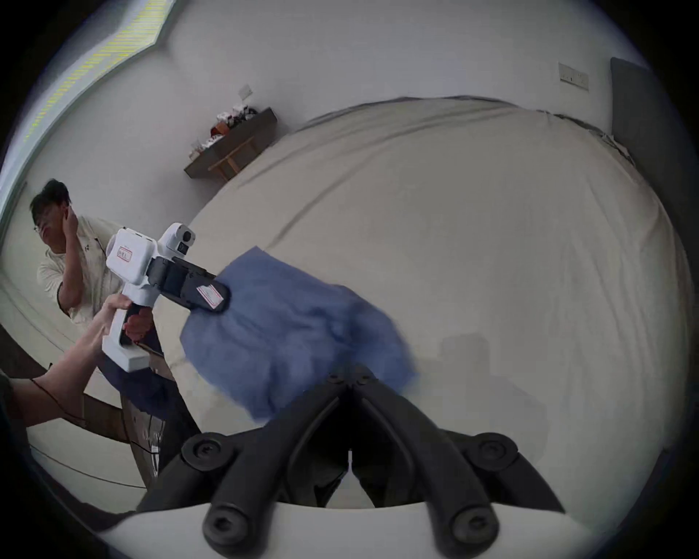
The camera is separated from pixel x=473, y=286 by 8 inches.
The camera is separated from pixel x=425, y=140 by 18 inches.
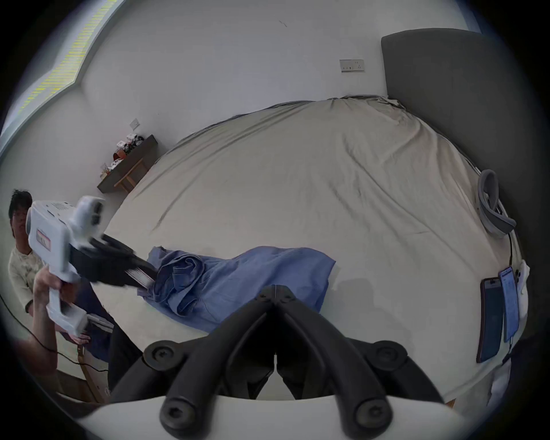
The camera is separated from pixel x=322, y=198 by 14 inches.
The camera is separated from pixel x=347, y=314 by 8 inches.
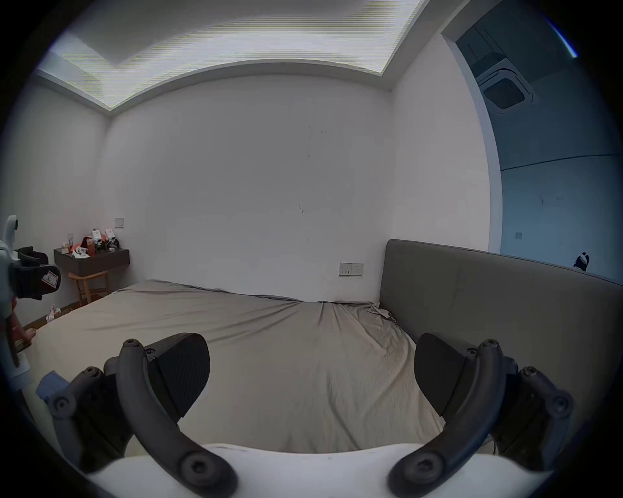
The camera is separated from pixel x=377, y=98 by 45 inches.
The camera is separated from pixel x=367, y=218 by 50 inches.
